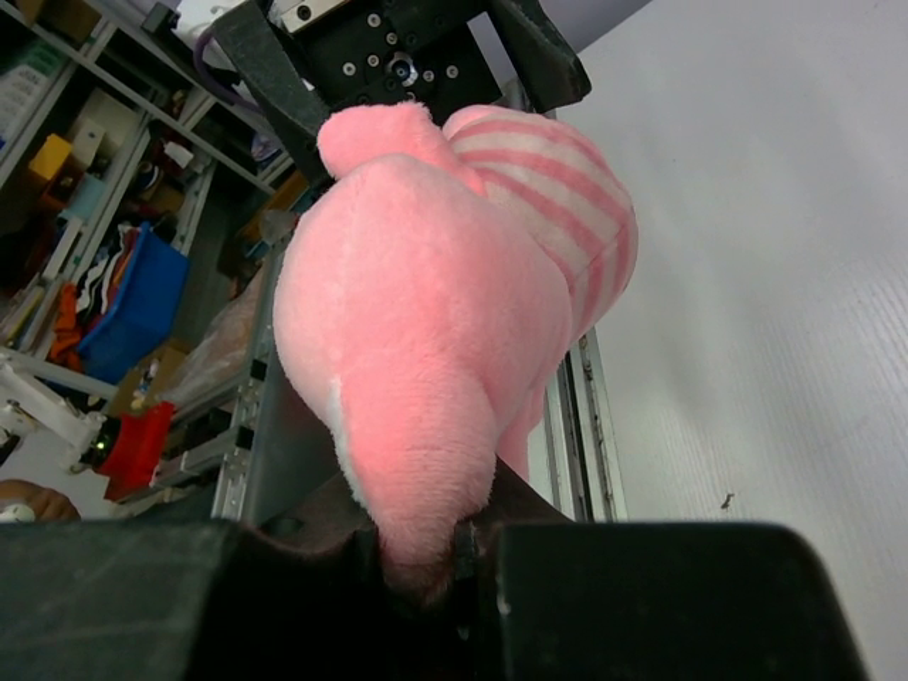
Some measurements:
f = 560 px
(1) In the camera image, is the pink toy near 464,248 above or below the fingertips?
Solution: Above.
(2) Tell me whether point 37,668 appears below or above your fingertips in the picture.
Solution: Below.
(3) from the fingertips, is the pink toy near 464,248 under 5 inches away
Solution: Yes.
